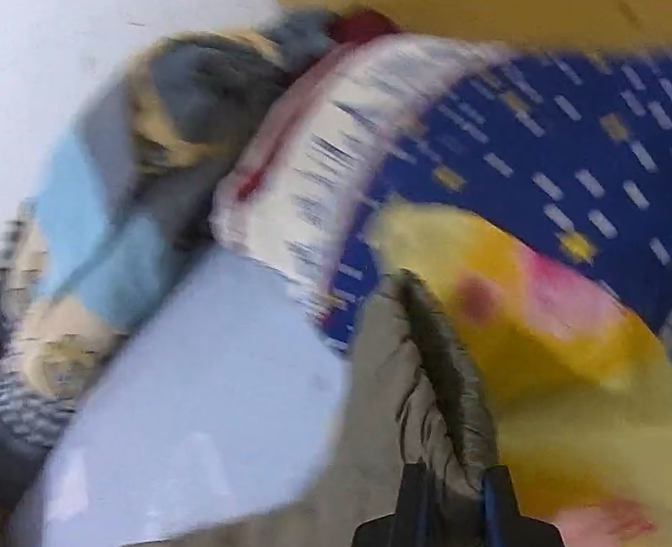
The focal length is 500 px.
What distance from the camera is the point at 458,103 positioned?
0.348 m

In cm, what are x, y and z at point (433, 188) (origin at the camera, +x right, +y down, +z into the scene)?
(6.0, -5.4, 30.7)

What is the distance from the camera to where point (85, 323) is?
0.544 m

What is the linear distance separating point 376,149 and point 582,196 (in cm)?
19.5

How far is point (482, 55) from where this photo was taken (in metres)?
0.403

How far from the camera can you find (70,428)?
560 millimetres

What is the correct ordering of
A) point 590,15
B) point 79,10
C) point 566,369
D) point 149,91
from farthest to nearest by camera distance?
point 79,10 > point 149,91 > point 590,15 > point 566,369

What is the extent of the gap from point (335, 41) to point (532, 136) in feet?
1.426

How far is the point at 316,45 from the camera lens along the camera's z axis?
0.626 meters

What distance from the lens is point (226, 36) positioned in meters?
0.552

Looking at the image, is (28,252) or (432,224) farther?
(28,252)

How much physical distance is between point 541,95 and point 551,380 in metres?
0.190

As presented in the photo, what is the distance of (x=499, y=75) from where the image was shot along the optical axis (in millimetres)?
344

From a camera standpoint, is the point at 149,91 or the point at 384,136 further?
the point at 149,91

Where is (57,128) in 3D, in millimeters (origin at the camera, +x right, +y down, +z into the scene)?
(-580, -308, 877)

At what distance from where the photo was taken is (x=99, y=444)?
49.8cm

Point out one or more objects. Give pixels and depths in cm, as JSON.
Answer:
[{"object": "yellow cloth", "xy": [661, 439], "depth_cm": 17.4}]

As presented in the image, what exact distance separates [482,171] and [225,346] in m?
0.309
